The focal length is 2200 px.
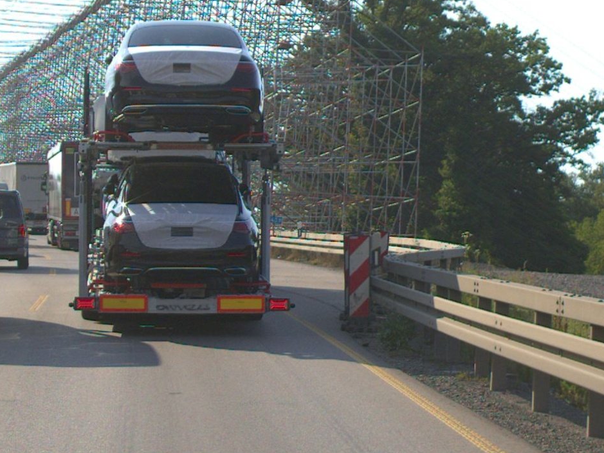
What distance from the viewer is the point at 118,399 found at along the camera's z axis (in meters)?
17.5

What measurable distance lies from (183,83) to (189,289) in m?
3.01

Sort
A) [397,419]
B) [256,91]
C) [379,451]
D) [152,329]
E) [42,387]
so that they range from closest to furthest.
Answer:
[379,451]
[397,419]
[42,387]
[256,91]
[152,329]

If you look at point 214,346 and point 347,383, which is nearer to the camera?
point 347,383

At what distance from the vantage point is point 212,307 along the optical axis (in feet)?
83.6

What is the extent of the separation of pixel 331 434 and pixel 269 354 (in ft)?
26.9

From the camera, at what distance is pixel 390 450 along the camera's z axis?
46.2 ft

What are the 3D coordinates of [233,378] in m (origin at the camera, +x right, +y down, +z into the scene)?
(-0.62, 1.35, 19.81)

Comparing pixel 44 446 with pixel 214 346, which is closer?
pixel 44 446

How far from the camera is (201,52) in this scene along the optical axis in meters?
25.2

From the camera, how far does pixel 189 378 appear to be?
19753 mm

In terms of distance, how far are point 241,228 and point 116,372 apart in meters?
5.05

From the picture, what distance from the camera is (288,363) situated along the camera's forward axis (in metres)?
21.6

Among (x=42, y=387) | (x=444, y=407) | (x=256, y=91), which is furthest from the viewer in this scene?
(x=256, y=91)

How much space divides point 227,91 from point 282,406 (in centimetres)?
875

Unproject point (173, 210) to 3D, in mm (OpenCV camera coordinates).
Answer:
(-1485, -187, 25565)

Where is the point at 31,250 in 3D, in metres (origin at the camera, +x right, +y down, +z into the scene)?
(-6.61, 0.58, 53.80)

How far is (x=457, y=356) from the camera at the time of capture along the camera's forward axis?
22939 mm

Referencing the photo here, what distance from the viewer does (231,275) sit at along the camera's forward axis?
25399 millimetres

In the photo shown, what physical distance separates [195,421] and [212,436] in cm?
96

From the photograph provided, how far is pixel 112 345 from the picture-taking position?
2454 cm

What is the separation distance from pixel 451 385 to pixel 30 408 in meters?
4.43
